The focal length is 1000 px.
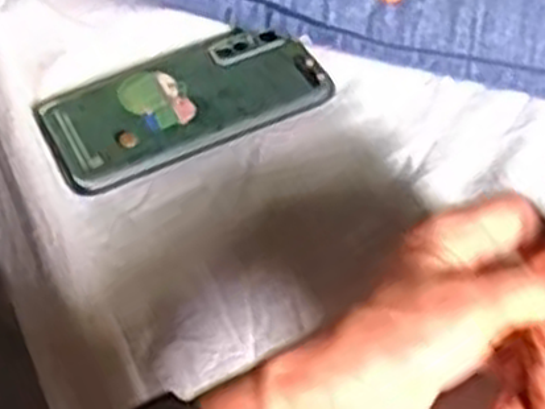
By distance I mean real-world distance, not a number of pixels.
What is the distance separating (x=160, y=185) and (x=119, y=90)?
7.1cm

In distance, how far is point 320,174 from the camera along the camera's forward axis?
54.5 cm

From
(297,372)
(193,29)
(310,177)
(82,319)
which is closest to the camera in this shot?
(297,372)

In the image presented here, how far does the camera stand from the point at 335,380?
0.37 meters

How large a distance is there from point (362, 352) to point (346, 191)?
179 millimetres

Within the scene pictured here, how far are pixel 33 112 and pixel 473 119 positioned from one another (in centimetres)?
25.2

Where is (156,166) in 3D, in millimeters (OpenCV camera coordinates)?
(-64, -21, 548)

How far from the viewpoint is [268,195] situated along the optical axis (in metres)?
0.53

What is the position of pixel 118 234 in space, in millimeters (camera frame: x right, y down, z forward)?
(-81, 16, 523)

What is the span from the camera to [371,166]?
55.1 cm

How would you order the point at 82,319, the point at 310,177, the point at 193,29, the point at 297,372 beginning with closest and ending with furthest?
the point at 297,372
the point at 82,319
the point at 310,177
the point at 193,29

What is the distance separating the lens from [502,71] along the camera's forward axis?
22.23 inches

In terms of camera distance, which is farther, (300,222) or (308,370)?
(300,222)

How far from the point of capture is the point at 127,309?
1.594 ft

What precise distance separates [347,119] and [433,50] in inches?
2.41

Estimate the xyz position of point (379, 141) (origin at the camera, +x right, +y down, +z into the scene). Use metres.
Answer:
(0.059, -0.035, 0.563)

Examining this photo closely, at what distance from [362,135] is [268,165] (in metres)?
0.06

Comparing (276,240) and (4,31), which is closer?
(276,240)

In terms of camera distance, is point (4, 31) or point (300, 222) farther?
point (4, 31)

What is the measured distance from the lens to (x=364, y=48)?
22.75 inches

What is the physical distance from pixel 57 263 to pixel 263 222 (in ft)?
0.35

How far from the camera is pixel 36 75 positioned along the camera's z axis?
593 mm

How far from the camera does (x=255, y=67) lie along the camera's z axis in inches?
23.16
